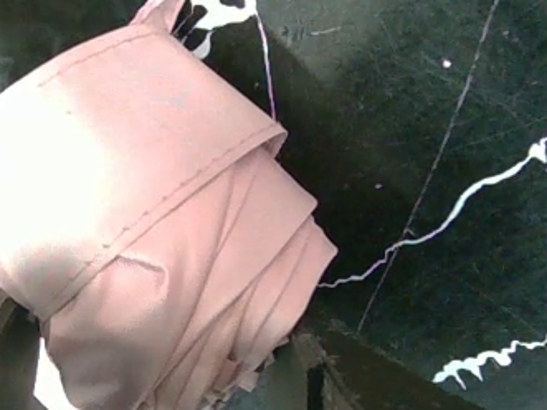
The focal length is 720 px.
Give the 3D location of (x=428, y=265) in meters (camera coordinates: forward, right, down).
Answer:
(0.137, 0.028, 0.011)

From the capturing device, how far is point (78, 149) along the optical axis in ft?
0.344

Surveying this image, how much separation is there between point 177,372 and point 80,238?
0.99 inches

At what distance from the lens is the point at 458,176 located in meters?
0.129

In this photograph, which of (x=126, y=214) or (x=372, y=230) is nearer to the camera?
(x=126, y=214)

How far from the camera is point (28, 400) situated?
12.0 centimetres

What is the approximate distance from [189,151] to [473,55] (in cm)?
4.9

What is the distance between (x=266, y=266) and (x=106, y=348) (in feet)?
0.090

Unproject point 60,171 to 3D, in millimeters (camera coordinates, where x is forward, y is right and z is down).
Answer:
(104, -32, -5)

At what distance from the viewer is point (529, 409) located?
13.9 cm

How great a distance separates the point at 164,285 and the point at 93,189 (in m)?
0.018

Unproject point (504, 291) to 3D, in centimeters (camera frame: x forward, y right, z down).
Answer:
(13.3, 4.1, 1.5)

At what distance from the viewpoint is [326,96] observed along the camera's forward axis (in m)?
0.134

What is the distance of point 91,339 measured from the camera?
0.344 ft

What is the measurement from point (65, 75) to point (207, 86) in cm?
2.5

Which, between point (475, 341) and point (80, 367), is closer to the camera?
point (80, 367)

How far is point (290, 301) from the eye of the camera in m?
0.114

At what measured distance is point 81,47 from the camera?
4.36 inches

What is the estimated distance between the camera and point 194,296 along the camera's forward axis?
0.346ft

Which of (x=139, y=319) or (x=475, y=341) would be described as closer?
(x=139, y=319)
